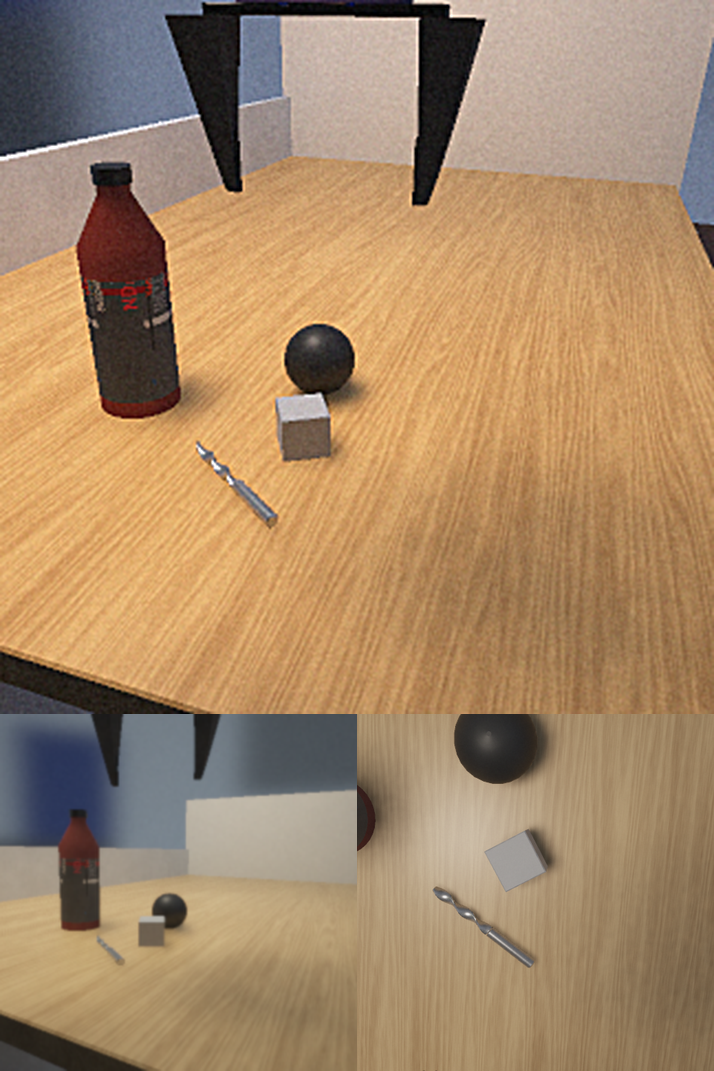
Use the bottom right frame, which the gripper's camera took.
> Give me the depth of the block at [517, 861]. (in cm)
33.9 cm
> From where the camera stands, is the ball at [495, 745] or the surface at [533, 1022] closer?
The ball at [495, 745]
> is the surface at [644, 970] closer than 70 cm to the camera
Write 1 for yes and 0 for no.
1
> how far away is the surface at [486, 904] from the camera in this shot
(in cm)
38.6 cm
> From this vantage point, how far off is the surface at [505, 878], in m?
0.342 m
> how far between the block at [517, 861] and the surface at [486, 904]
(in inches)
2.6 in
